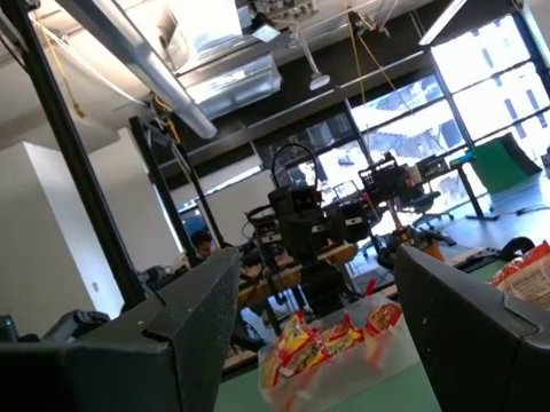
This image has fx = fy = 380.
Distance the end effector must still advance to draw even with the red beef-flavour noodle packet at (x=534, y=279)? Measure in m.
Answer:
The approach depth from the fingertips to the red beef-flavour noodle packet at (x=534, y=279) is about 0.246 metres.
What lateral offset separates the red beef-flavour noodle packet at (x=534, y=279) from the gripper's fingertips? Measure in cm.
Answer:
With respect to the gripper tips, the lateral displacement of the red beef-flavour noodle packet at (x=534, y=279) is 24.7 centimetres right.
